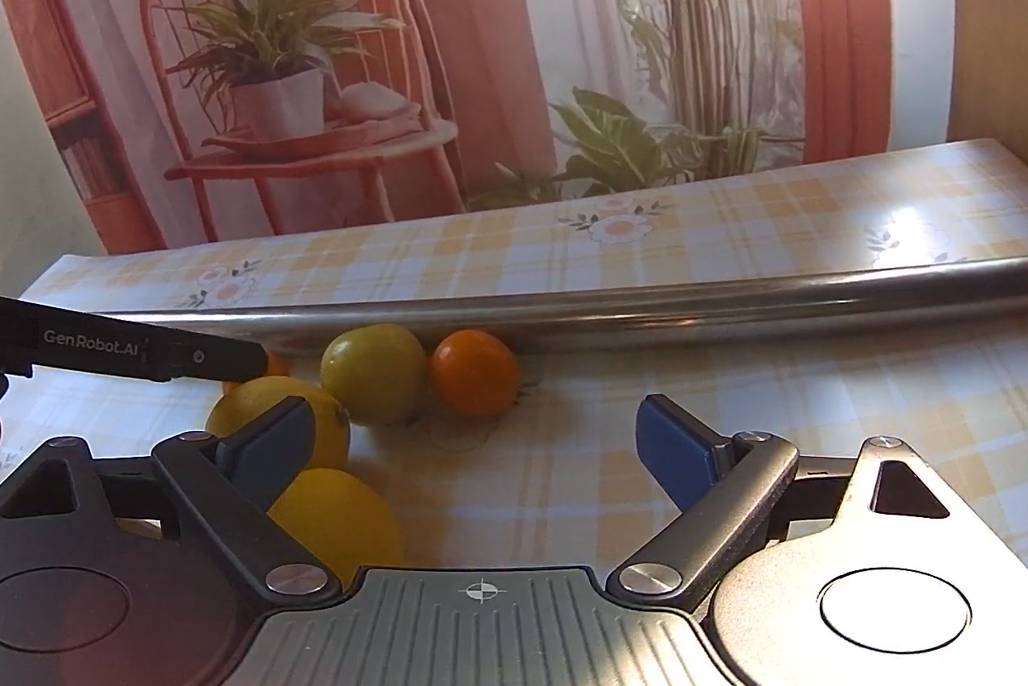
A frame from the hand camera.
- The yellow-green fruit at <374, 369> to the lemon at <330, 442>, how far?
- Roughly 0.038 meters.
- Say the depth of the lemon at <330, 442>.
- 0.211 meters from the camera.
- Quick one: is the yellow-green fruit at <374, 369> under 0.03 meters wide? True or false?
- False.
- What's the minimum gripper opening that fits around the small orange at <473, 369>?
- The small orange at <473, 369>: about 0.038 meters.
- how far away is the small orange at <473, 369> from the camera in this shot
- 0.238 meters from the camera.
